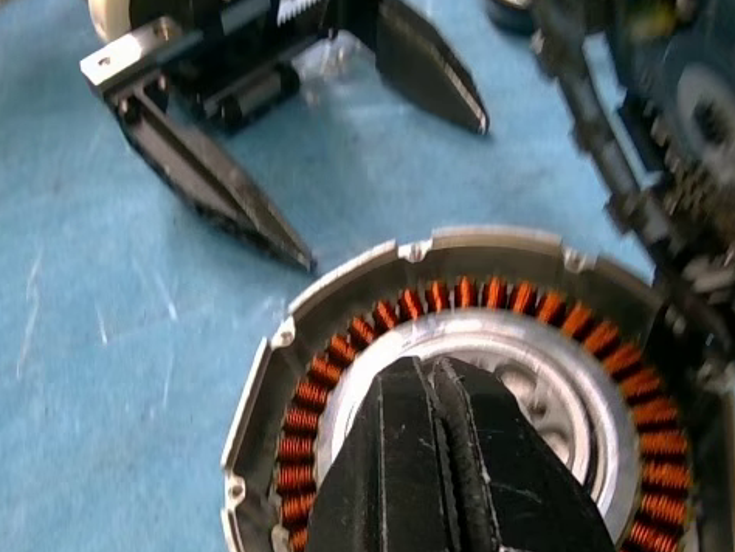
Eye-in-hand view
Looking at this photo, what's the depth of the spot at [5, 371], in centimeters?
approx. 18.1 centimetres
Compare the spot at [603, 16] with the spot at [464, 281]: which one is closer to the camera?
the spot at [603, 16]
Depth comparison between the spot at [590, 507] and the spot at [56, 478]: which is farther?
the spot at [56, 478]
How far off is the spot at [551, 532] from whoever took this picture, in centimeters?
approx. 6.0 centimetres
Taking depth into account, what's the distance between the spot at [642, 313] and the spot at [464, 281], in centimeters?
approx. 3.8 centimetres
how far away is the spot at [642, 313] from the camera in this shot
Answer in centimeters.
approx. 12.6 centimetres
